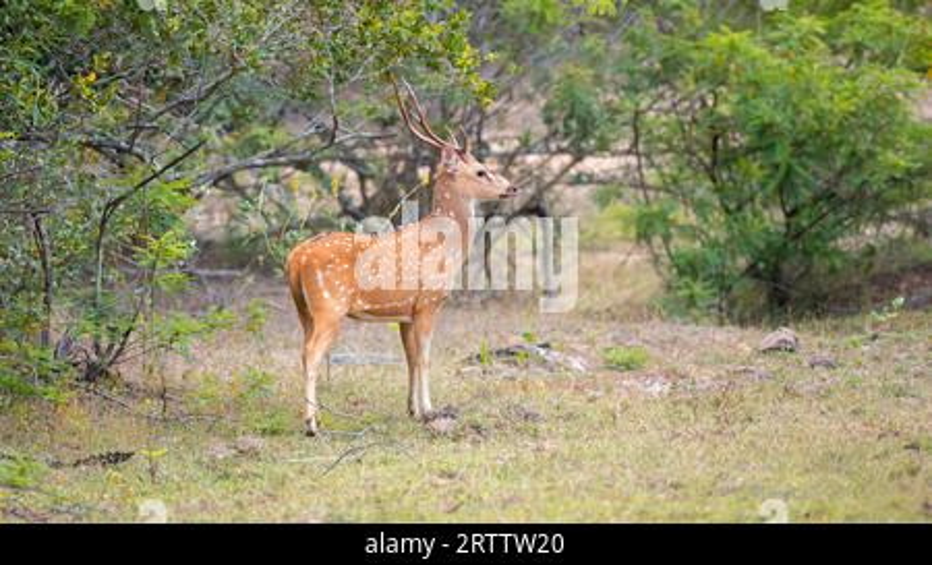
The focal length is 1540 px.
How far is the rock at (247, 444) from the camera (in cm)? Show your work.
Edge pixels: (233, 445), (264, 445)
Actual span: about 18.0 cm
Apparent span = 264 - 233 = 31 px
Depth = focal length * actual span / apparent span = 1540 * 18.0 / 31 = 894.2 cm
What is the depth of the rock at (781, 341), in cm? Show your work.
Edge pixels: (759, 343), (799, 343)
Actual span: about 31.3 cm
Apparent span = 799 - 759 = 40 px
Depth = focal length * actual span / apparent span = 1540 * 31.3 / 40 = 1205.0 cm
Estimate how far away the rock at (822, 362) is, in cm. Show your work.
Edge pixels: (808, 360), (836, 362)
Actual span: about 21.3 cm
Apparent span = sqrt((836 - 808)^2 + (362 - 360)^2) = 28 px
Depth = focal length * actual span / apparent span = 1540 * 21.3 / 28 = 1171.5 cm
